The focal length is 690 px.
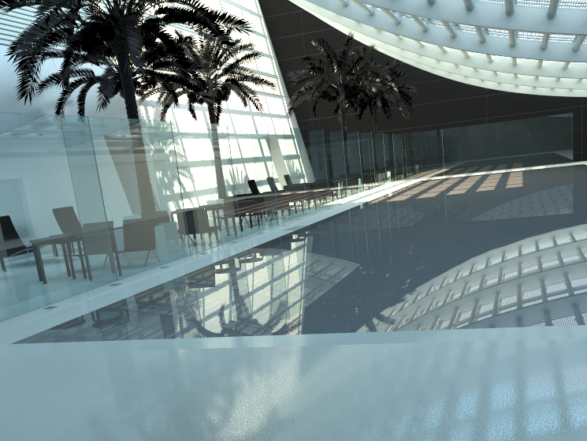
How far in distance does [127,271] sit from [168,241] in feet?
5.42

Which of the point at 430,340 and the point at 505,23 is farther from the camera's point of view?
the point at 505,23

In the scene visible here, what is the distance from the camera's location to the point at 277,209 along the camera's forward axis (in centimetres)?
1977

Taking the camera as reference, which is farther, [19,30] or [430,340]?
[19,30]

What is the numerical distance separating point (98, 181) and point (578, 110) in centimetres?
3514

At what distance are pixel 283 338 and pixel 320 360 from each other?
1072 millimetres

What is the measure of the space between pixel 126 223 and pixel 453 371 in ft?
27.8

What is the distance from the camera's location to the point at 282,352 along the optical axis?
5.84 m

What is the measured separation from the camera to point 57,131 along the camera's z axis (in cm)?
1069

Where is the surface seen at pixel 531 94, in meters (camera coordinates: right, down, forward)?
(13.37, -6.90, 40.78)

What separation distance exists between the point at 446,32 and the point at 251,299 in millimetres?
17807

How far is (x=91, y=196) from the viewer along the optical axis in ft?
37.1

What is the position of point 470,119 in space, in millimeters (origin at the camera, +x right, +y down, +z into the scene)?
(10405, -5758, 42298)

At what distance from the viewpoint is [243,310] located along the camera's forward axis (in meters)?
8.13

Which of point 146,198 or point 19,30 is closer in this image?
point 146,198

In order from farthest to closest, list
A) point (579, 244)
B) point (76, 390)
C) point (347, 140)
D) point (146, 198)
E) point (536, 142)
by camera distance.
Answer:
point (536, 142) → point (347, 140) → point (146, 198) → point (579, 244) → point (76, 390)

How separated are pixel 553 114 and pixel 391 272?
34603mm

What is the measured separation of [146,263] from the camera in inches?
499

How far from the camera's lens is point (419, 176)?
138ft

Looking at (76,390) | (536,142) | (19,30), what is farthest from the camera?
(536,142)

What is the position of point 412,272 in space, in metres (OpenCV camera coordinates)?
(1.63, 0.71, 9.48)

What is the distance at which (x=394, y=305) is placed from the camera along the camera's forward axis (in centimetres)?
745

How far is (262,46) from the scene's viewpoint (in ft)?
143
